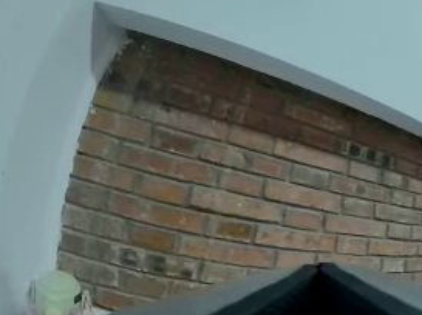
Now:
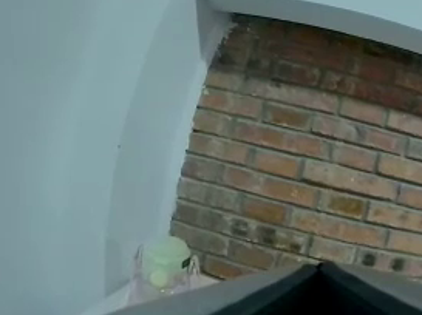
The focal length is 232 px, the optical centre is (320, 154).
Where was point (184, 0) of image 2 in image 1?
[82, 13]
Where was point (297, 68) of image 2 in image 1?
[188, 93]
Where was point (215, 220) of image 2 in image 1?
[103, 249]
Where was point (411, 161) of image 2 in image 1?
[296, 185]
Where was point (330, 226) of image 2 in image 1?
[219, 250]
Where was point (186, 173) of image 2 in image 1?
[70, 200]
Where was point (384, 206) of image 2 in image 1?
[270, 228]
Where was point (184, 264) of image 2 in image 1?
[77, 299]
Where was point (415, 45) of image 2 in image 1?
[301, 81]
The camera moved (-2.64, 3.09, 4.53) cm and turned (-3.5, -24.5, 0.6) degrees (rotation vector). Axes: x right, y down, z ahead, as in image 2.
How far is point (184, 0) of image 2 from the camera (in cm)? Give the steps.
Same point in image 1: (82, 13)
Lens distortion: too large to triangulate
Depth ≈ 40.6 cm
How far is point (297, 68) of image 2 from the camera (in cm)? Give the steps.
Same point in image 1: (188, 93)
Lens distortion: too large to triangulate
Depth ≈ 56.7 cm
